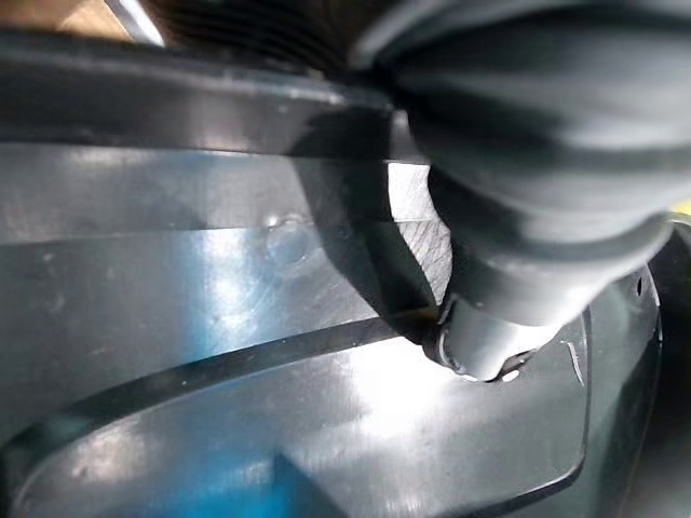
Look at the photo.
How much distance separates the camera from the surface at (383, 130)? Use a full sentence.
The surface at (383, 130) has a depth from the camera of 3.1 in.

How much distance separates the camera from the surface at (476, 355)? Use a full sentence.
The surface at (476, 355) has a depth from the camera of 3.2 in.

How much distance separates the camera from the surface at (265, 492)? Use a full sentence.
The surface at (265, 492) has a depth from the camera of 4.6 in.

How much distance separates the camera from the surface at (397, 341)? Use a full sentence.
The surface at (397, 341) has a depth from the camera of 4.1 in.

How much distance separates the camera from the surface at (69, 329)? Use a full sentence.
The surface at (69, 329) has a depth from the camera of 3.5 in.

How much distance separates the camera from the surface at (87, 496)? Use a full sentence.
The surface at (87, 496) has a depth from the camera of 3.8 in.

